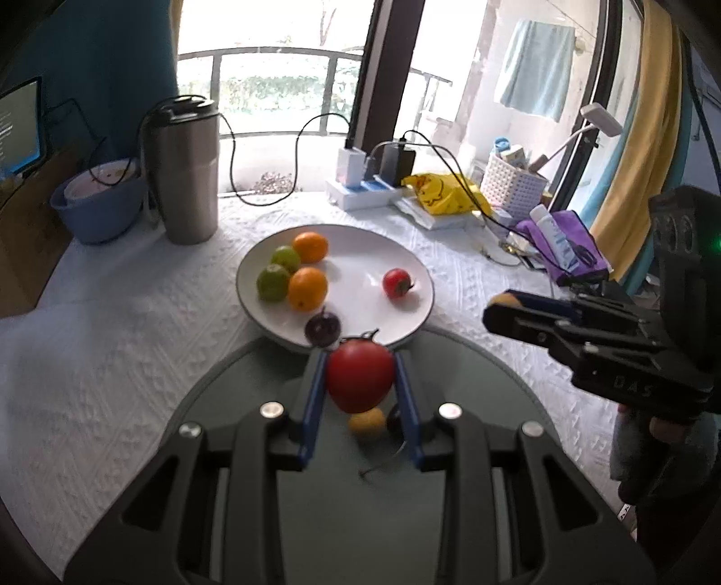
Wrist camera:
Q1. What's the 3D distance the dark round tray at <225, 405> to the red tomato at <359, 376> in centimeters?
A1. 11.8

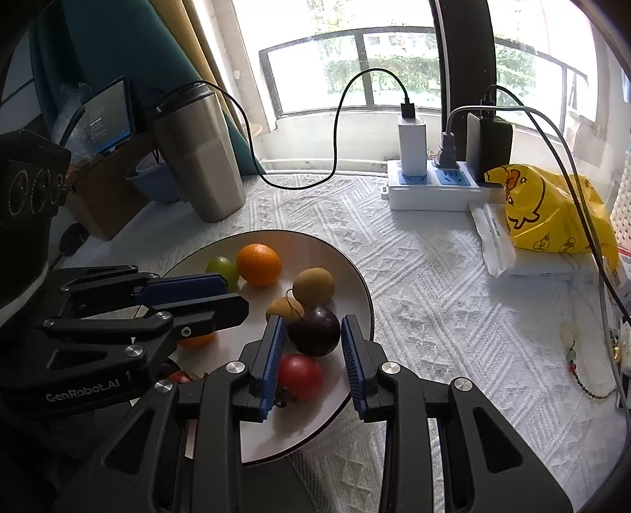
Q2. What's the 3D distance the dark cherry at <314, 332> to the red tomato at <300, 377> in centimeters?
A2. 2.3

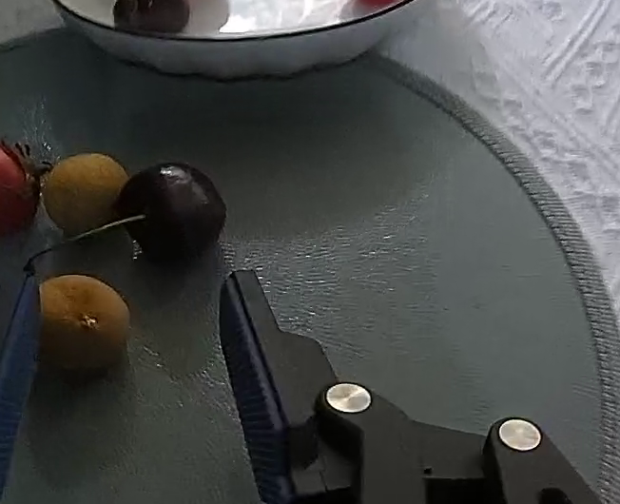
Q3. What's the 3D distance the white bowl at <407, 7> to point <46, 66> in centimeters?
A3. 14.5

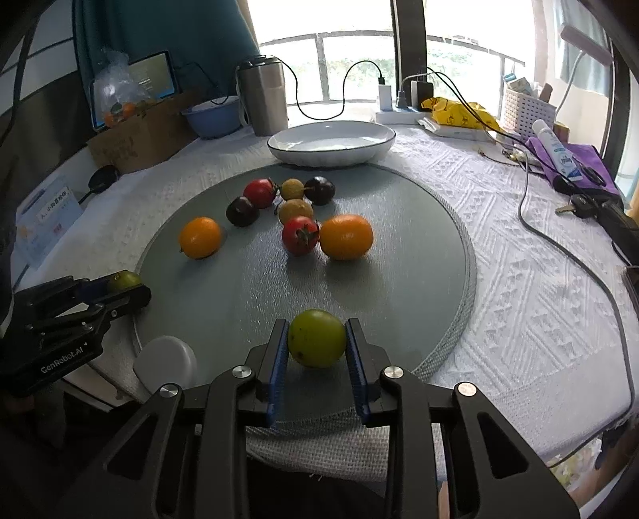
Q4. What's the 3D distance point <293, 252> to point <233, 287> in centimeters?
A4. 5.1

